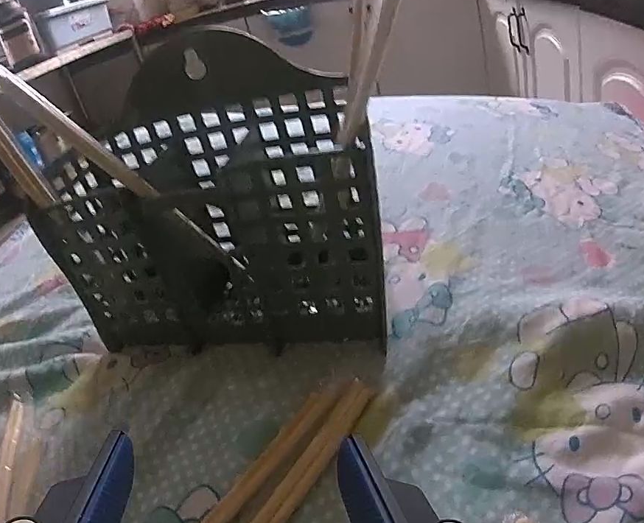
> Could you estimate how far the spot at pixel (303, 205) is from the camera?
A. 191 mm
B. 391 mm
A
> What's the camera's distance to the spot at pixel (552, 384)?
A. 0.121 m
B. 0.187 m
B
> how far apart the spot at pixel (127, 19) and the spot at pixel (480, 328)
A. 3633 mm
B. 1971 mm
B
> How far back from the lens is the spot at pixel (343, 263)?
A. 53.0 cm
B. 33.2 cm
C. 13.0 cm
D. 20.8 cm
D
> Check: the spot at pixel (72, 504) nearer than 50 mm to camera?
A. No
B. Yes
A
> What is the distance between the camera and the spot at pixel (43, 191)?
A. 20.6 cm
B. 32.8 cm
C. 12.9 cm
A
